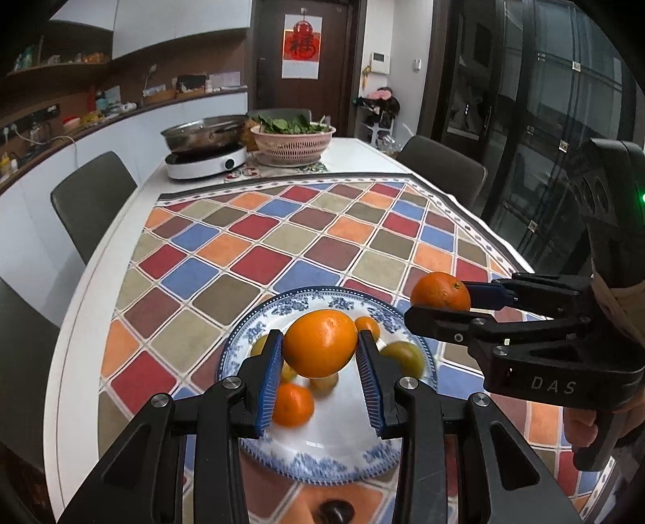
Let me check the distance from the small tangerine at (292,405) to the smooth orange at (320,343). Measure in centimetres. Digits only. 10.6
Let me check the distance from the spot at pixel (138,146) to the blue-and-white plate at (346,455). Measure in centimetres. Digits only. 199.8
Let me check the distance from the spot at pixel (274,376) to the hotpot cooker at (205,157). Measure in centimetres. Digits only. 62.9
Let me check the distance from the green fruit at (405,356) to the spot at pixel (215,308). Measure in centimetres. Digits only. 22.1
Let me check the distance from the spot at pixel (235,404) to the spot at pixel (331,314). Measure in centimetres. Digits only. 6.0
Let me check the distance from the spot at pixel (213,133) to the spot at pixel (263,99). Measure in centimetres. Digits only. 170.3
